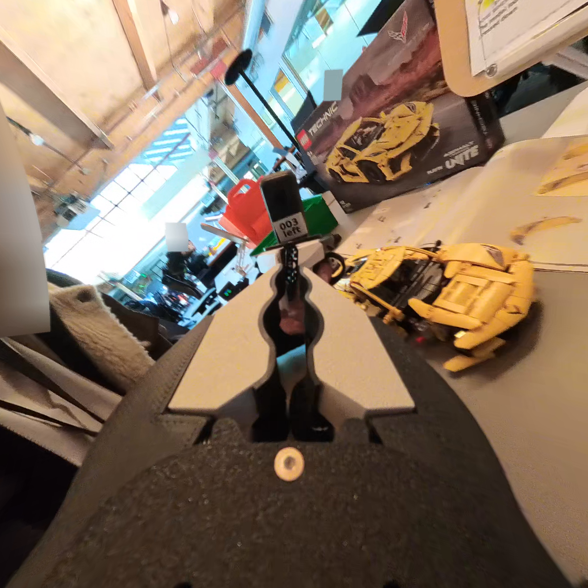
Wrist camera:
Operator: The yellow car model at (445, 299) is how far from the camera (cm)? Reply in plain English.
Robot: The range from the camera to the yellow car model at (445, 299) is 23.4 cm.
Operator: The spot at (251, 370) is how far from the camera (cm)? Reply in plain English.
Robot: The range from the camera to the spot at (251, 370) is 7.4 cm.
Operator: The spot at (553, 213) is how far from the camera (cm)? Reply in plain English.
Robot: The range from the camera to the spot at (553, 213) is 25.5 cm.
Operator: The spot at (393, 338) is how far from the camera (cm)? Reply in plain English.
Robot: The range from the camera to the spot at (393, 338) is 8.5 cm.
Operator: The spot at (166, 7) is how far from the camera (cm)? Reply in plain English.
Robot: The range from the camera to the spot at (166, 7) is 334.4 cm.
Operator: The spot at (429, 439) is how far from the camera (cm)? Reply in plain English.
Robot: The range from the camera to the spot at (429, 439) is 5.7 cm.
